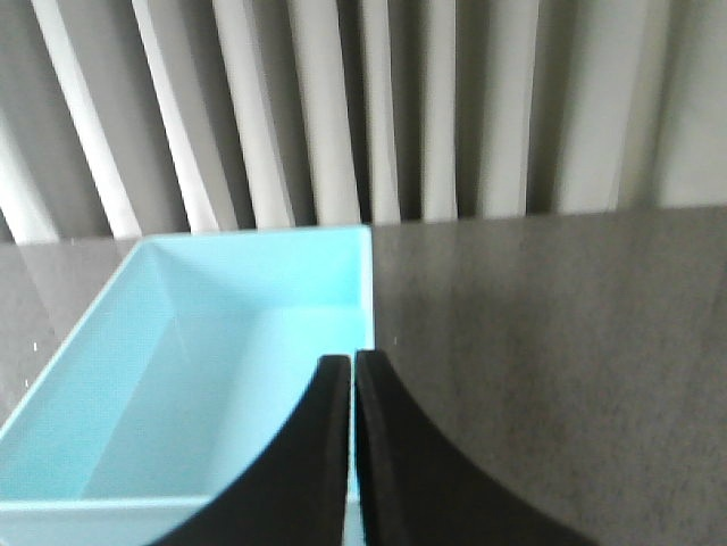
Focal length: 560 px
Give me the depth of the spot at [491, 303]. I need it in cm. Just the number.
60.8
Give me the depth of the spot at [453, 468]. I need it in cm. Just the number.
7.2
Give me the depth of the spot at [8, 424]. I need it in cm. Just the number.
36.1
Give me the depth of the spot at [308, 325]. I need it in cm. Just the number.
59.1
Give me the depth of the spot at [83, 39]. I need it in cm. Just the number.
66.3
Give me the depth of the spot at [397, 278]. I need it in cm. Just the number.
66.1
